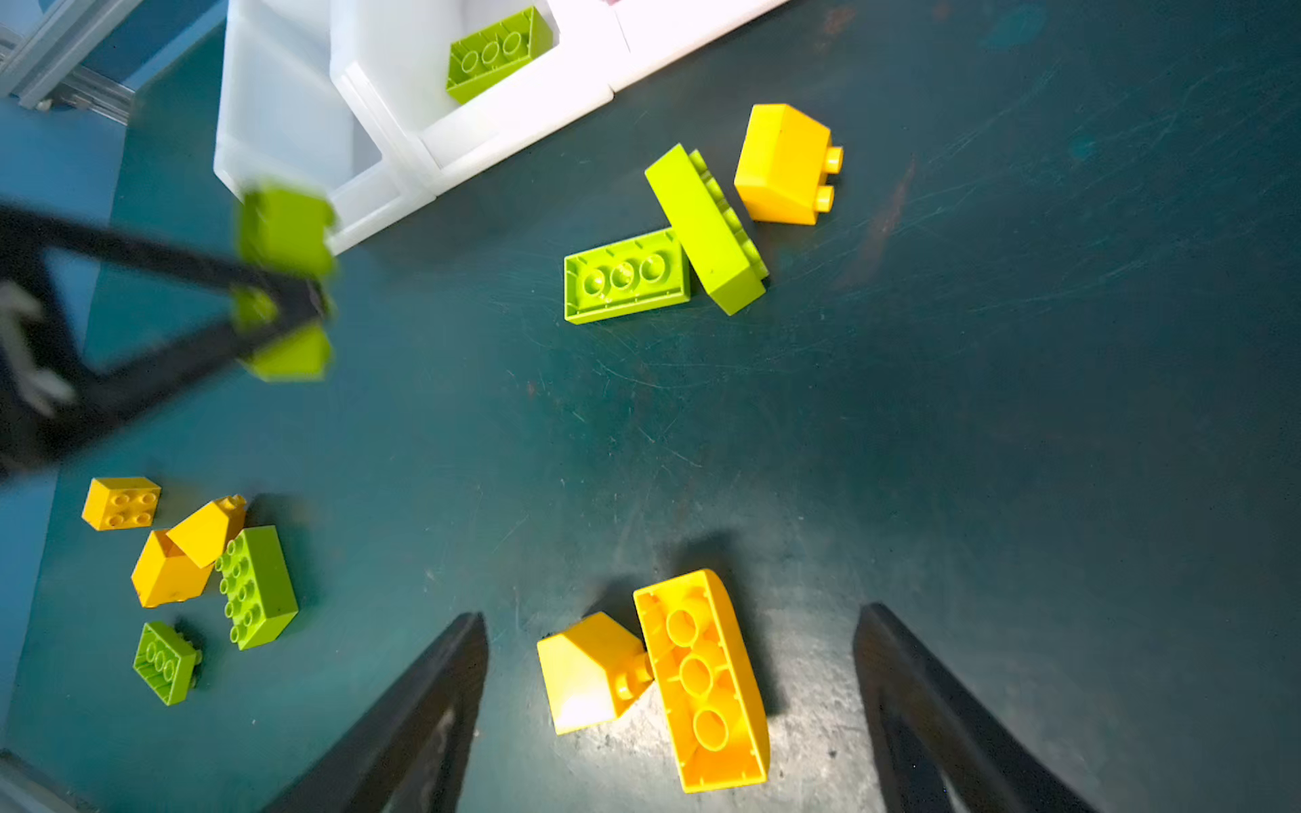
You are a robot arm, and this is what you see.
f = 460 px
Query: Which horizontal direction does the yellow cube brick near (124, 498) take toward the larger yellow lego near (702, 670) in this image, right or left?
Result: Right
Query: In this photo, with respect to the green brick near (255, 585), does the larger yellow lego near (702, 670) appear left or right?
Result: Right
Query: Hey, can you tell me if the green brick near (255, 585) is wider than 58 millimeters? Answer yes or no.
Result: No
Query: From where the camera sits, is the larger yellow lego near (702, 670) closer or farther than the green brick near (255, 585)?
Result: Closer
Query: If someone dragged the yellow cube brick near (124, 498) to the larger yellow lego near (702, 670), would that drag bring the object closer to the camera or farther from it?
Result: Closer
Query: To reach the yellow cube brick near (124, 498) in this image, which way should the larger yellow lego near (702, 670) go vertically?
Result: Up
